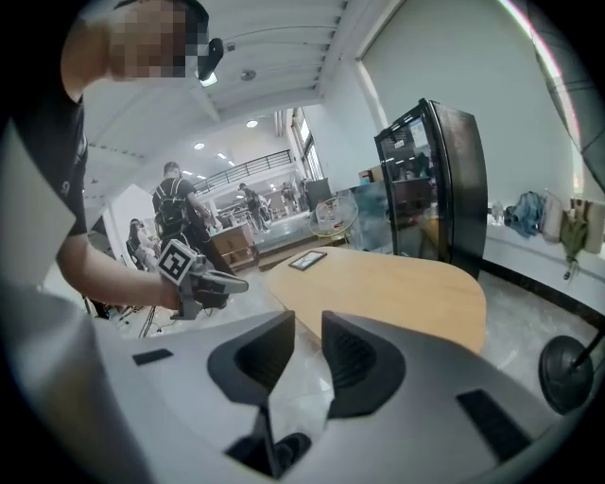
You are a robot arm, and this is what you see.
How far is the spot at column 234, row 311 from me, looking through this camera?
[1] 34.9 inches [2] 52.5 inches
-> [2]
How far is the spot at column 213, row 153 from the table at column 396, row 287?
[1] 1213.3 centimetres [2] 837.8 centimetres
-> [2]
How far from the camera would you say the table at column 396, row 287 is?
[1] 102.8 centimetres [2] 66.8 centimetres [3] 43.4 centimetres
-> [3]
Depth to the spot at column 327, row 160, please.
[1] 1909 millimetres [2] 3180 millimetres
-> [2]
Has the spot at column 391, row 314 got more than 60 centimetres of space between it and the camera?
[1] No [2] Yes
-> [1]
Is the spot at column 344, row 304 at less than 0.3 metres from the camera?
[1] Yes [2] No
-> [2]
